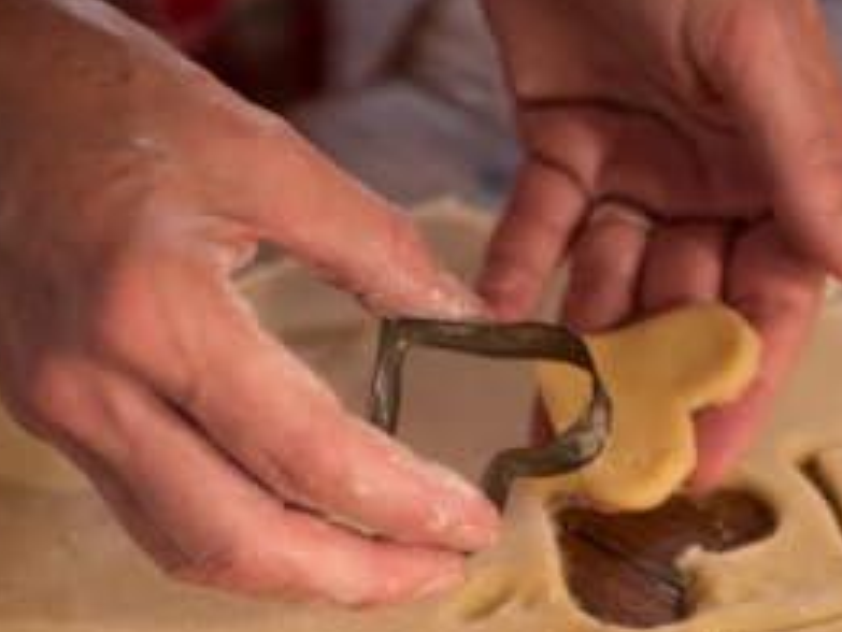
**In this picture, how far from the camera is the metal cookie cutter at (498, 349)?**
about 0.663 meters

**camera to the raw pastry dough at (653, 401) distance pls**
about 0.714 meters

